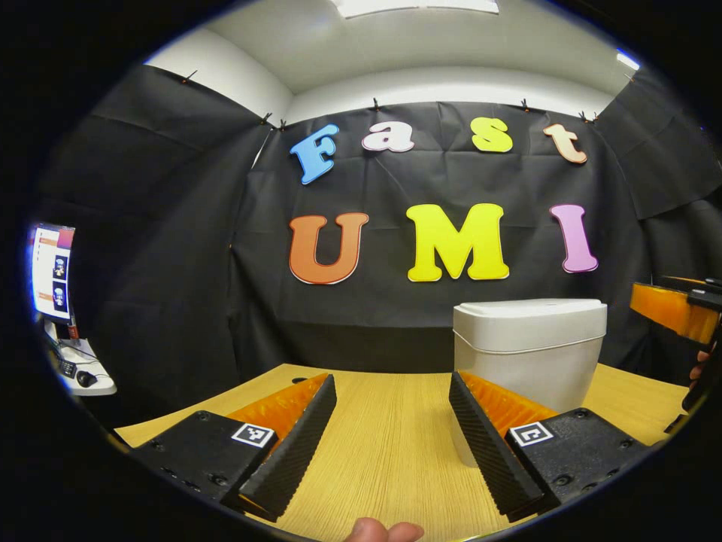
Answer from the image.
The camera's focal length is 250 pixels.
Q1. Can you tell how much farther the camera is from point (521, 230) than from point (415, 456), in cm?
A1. By about 41.5 cm.

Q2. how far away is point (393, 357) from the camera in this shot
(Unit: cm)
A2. It's 71.6 cm away.

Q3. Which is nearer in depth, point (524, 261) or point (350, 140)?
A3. Point (524, 261) is closer.

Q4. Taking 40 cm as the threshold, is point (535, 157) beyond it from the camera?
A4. yes

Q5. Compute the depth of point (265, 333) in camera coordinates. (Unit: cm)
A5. Roughly 82.8 cm from the viewpoint.

